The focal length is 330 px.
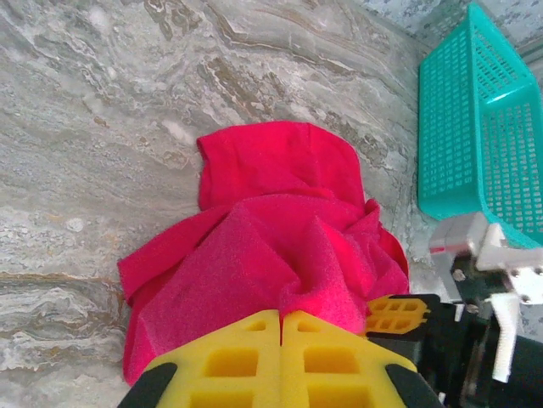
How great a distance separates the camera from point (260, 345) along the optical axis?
0.071 metres

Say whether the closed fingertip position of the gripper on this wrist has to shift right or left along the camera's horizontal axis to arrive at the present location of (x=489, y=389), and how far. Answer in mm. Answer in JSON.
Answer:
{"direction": "right", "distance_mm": 108}

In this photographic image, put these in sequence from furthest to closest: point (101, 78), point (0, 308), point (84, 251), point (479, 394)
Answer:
1. point (101, 78)
2. point (84, 251)
3. point (0, 308)
4. point (479, 394)

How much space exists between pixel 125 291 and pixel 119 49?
0.198 metres

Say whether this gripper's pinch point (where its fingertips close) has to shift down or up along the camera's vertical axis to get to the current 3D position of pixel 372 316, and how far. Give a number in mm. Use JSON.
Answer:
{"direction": "down", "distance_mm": 46}

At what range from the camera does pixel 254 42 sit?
0.368 meters

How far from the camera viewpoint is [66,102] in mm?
247

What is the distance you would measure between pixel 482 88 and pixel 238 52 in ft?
1.700

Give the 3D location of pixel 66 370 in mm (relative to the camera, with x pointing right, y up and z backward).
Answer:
(-138, -109, -217)

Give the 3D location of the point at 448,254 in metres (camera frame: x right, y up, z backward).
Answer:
(0.090, -0.026, -0.172)

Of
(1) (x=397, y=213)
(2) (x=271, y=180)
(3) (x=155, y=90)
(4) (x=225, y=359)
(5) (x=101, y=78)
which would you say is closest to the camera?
(4) (x=225, y=359)

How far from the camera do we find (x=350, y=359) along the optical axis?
0.068 meters

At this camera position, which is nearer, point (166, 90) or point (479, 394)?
point (479, 394)

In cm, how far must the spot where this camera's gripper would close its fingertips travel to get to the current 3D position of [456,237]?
12.5

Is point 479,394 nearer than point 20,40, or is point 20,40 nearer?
point 479,394

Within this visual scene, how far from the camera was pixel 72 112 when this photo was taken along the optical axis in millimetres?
248

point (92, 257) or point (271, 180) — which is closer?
point (92, 257)

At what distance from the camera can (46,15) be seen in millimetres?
250

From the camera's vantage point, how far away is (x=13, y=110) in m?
0.227

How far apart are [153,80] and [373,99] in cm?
31.7

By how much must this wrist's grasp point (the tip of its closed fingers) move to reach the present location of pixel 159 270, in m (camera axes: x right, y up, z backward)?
(-0.087, -0.014, -0.152)

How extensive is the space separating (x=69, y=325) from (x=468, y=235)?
9.99 inches

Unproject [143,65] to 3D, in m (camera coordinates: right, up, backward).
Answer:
(-0.115, 0.121, -0.288)

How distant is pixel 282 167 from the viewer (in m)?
0.342

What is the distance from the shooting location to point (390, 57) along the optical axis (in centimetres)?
53.1

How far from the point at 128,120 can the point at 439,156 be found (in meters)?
0.406

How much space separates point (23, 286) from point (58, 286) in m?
0.019
